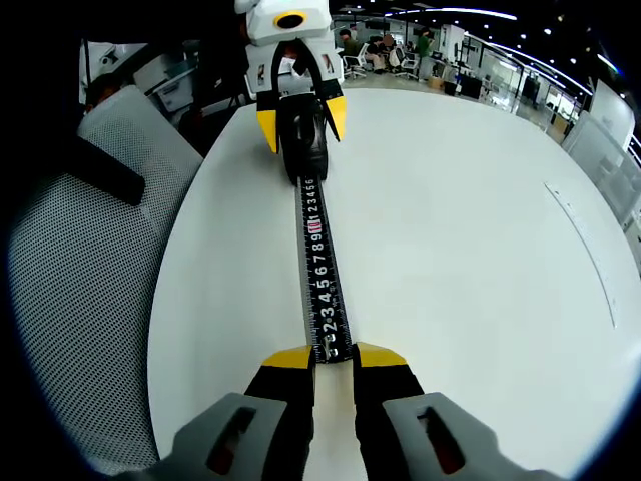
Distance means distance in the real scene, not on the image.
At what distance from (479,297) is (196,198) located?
31.6 cm

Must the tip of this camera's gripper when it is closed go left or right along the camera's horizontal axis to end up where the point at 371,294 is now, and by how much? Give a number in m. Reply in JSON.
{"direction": "right", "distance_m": 0.026}

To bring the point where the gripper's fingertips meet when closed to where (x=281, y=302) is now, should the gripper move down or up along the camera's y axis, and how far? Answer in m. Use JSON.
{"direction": "up", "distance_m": 0.021}

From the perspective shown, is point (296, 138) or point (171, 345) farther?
point (296, 138)

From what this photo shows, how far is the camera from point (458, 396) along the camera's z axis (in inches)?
3.77

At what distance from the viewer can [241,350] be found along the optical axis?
12.6 centimetres

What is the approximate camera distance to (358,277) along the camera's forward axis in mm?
154

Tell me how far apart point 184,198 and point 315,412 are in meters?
0.277

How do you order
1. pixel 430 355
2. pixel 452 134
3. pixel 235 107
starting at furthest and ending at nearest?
1. pixel 235 107
2. pixel 452 134
3. pixel 430 355

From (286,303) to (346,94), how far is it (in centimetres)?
49.7

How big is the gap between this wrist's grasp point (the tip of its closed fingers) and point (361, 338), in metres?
0.018

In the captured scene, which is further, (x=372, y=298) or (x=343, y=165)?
(x=343, y=165)

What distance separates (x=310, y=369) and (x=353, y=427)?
0.063 meters

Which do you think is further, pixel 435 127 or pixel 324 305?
pixel 435 127

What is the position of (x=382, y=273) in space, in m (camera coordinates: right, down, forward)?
(0.040, 0.020, 0.155)

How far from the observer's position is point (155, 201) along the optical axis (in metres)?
0.204

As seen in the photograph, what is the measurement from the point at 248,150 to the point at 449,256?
0.292 meters

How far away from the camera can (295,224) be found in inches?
7.35

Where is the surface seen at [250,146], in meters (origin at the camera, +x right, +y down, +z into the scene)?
(-0.119, -0.152, 0.286)

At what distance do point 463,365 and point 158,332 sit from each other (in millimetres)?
244

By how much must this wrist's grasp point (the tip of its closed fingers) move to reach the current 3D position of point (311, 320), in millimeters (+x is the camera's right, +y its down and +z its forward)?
(-15, -14, 4)

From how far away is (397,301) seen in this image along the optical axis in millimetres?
141

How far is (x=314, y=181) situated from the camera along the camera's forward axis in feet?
0.651

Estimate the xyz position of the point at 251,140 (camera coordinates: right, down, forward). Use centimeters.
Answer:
(-12.4, -17.1, 29.9)

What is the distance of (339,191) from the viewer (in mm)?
208

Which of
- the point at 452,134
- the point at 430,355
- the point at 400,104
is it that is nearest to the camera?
the point at 430,355

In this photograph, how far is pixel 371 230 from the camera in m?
0.178
